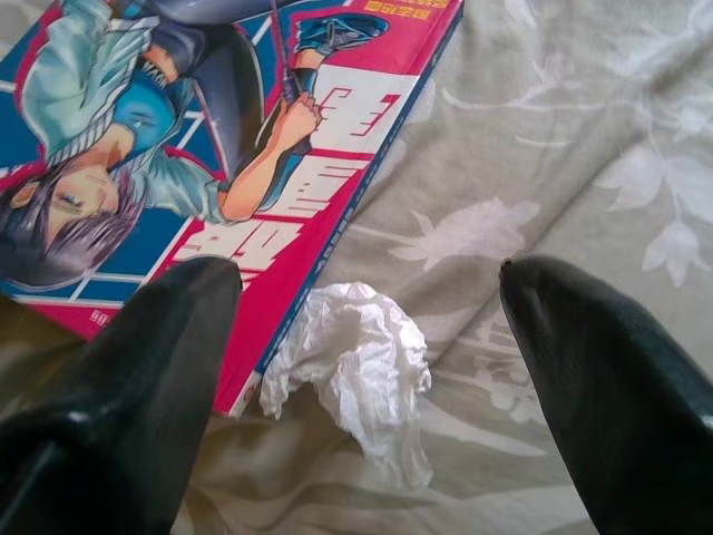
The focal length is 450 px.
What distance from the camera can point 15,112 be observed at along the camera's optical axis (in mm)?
168

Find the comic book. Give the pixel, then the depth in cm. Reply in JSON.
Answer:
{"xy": [213, 167], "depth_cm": 17.2}

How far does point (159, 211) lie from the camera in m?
0.166

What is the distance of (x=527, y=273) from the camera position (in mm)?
90

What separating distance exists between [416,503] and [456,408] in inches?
1.53

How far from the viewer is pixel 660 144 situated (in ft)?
0.693

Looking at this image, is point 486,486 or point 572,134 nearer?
point 486,486

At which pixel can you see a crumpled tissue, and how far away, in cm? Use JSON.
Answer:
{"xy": [353, 373], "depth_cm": 16.8}

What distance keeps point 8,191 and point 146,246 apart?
0.054 m

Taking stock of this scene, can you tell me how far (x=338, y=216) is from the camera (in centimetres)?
17.4

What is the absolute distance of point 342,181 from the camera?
0.582 ft

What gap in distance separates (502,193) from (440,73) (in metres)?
0.063

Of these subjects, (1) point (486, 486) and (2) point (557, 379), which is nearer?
(2) point (557, 379)

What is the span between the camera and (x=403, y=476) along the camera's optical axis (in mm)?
171

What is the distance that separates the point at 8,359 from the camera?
0.165 meters

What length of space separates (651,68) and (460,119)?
108mm

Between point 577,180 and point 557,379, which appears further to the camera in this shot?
point 577,180

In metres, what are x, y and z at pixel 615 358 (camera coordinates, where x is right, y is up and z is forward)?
(0.038, -0.014, 0.064)

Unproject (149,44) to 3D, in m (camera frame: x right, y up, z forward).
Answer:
(-0.084, 0.090, 0.182)
